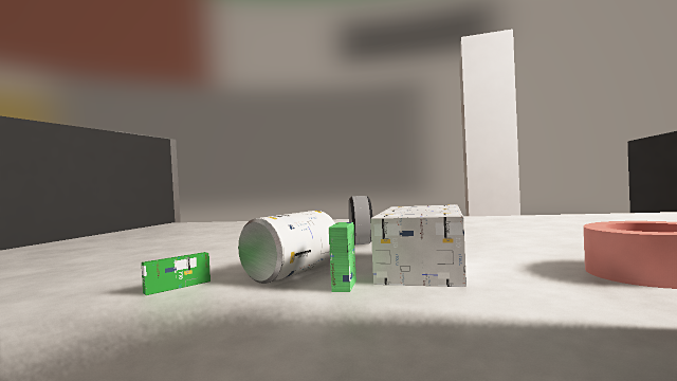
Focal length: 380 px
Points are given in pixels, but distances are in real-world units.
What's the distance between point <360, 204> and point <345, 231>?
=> around 0.262 m
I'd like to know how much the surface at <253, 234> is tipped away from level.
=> around 90°
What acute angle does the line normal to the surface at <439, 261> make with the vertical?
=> around 90°
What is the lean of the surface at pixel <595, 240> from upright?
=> around 0°
